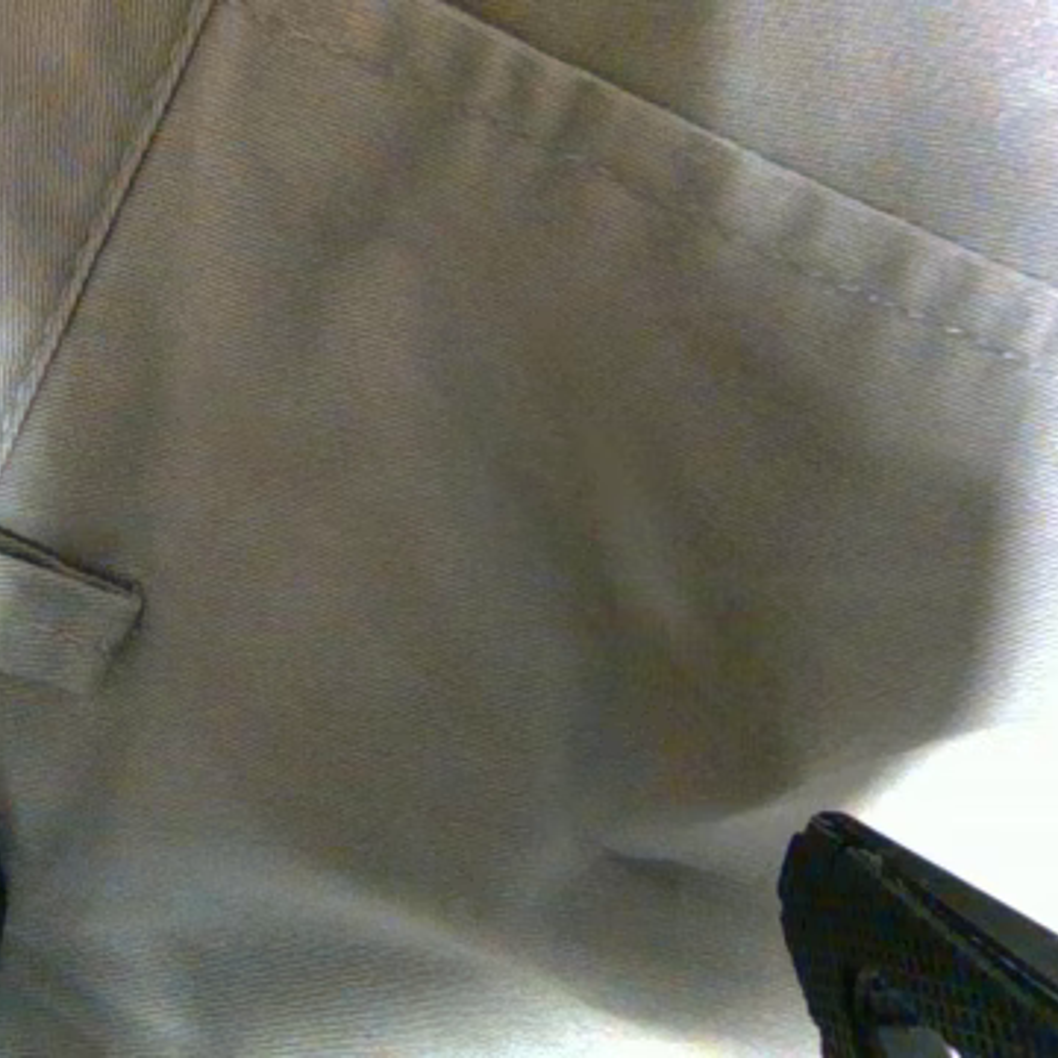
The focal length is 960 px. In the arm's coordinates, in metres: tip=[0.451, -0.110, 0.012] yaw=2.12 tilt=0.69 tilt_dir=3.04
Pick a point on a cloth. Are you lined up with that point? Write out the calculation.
Cloth: at (565, 504)
Going straight down, the gripper lands at: (373, 860)
Gap right in the picture ≈ 0.018 m
Gap up in the picture ≈ 0.037 m
Picture right, in the arm's axes = (cos(yaw), sin(yaw)) = (cos(2.12), sin(2.12)) = (-0.522, 0.853)
Picture up, in the arm's axes = (-sin(yaw), cos(yaw)) = (-0.853, -0.522)
Move = gap right · picture right + gap up · picture up = 0.018 · (-0.522, 0.853) + 0.037 · (-0.853, -0.522) = (-0.041, -0.004) m
New position = tip + move = (0.451, -0.110) + (-0.041, -0.004) = (0.410, -0.114) m
Length of the move = √((-0.041)² + (-0.004)²) = 0.041 m
Lined up (within 0.02 m)? 0.041 ≥ 0.02, so no
